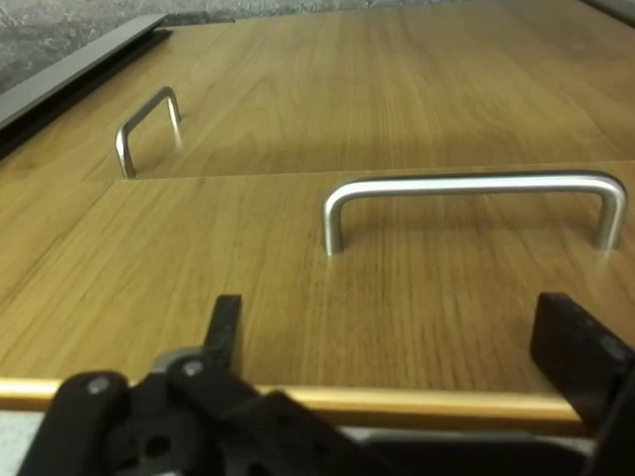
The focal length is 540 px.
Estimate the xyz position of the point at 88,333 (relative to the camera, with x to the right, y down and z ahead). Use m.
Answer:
(-0.088, 0.037, 0.203)

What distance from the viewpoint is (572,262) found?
22.4 centimetres

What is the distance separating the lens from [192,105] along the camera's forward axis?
0.470 meters

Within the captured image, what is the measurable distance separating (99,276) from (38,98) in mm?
273

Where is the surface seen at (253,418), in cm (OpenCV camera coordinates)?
(-1.1, 3.1, 9.1)

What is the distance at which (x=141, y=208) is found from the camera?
28.9 centimetres

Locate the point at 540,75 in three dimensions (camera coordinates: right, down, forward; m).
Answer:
(0.187, -0.137, 0.473)

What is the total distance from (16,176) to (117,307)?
19.7 centimetres

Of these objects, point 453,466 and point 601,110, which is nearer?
point 453,466

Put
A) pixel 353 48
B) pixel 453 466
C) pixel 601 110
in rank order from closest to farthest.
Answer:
pixel 453 466 < pixel 601 110 < pixel 353 48

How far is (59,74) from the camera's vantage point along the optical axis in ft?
1.632

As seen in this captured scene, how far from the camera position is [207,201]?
29.0cm

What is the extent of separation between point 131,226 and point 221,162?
4.01 inches

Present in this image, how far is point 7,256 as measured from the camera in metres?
0.259

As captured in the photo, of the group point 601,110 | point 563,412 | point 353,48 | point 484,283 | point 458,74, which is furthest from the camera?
point 353,48

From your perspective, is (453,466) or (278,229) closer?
(453,466)

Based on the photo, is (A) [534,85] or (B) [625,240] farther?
(A) [534,85]

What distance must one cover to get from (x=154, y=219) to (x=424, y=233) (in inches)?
5.36

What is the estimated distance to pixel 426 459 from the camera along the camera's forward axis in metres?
0.092

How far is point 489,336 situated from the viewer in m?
0.189

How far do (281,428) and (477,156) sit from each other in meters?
0.285

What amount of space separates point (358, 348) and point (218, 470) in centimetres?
9.1

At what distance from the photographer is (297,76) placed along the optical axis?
20.85 inches
